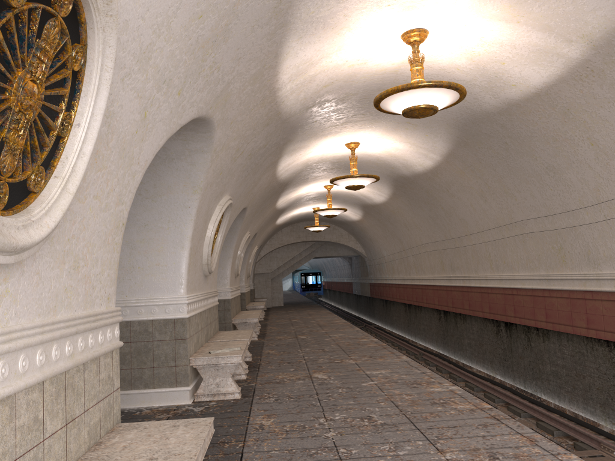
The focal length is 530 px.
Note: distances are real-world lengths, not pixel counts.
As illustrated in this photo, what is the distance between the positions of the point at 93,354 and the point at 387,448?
7.89 ft

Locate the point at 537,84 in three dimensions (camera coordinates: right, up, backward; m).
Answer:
(2.79, 1.77, -6.46)

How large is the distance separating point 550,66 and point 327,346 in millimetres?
6489

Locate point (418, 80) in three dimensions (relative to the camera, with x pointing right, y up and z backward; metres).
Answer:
(1.21, 1.64, -5.83)

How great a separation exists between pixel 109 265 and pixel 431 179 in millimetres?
9355

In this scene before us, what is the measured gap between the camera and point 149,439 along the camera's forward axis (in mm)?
2977

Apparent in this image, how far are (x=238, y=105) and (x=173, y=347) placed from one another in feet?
9.31

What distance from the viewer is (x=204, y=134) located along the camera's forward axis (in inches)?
207

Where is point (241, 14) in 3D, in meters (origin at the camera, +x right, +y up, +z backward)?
(-0.47, 1.55, -3.80)

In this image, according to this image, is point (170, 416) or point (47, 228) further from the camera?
point (170, 416)

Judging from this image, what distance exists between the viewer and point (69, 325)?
2.63 m

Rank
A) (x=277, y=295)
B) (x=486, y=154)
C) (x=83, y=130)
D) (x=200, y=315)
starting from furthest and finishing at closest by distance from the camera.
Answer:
(x=277, y=295), (x=486, y=154), (x=200, y=315), (x=83, y=130)

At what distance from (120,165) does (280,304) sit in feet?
79.4

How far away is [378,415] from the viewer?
5.17 m

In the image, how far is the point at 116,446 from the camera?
9.47 ft

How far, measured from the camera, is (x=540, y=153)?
25.3 ft

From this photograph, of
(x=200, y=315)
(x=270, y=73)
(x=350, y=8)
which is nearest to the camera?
(x=350, y=8)

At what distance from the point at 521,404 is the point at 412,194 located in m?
6.13

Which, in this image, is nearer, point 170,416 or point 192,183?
point 170,416

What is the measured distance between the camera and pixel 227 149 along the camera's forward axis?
620 centimetres

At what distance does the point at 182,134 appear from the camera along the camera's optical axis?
17.2 feet

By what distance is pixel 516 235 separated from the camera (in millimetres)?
9721

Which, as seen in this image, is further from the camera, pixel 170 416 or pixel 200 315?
pixel 200 315
